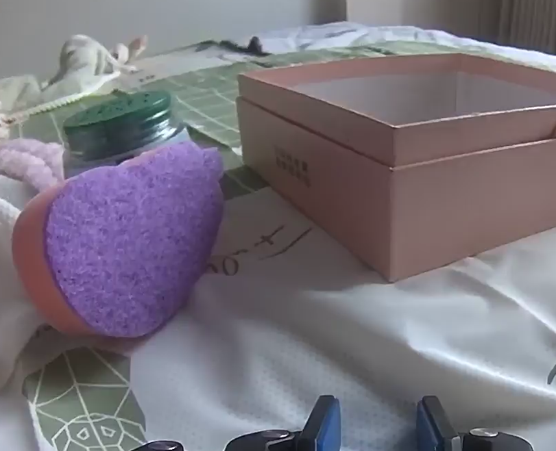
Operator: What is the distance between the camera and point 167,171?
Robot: 8.5 inches, roughly.
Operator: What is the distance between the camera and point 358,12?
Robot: 61.2 inches, roughly.
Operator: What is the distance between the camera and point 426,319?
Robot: 7.1 inches, roughly.
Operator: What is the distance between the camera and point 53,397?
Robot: 6.8 inches, roughly.
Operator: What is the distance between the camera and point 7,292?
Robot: 9.1 inches, roughly.
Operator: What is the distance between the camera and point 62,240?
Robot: 6.8 inches, roughly.
